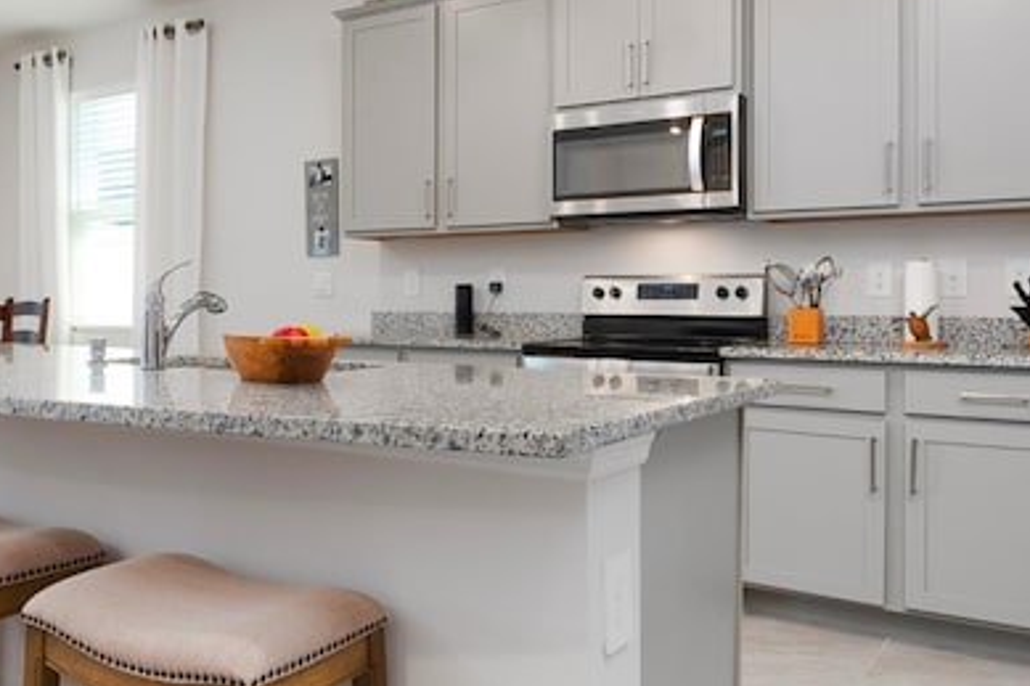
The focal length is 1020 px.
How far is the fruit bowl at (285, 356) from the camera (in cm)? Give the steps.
Opposite edges: (223, 341), (348, 342)
Real span ~ 21.6 cm
Apparent span = sqrt((348 - 223)**2 + (342 - 341)**2) = 125 px
Distance from the camera = focal length * real span / apparent span = 1020 * 21.6 / 125 = 176.3 cm
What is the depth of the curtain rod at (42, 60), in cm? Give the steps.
Opposite edges: (14, 63), (72, 62)
Real span ~ 34.2 cm
Apparent span = sqrt((72 - 14)**2 + (63 - 62)**2) = 58 px
Distance from the camera = focal length * real span / apparent span = 1020 * 34.2 / 58 = 601.4 cm
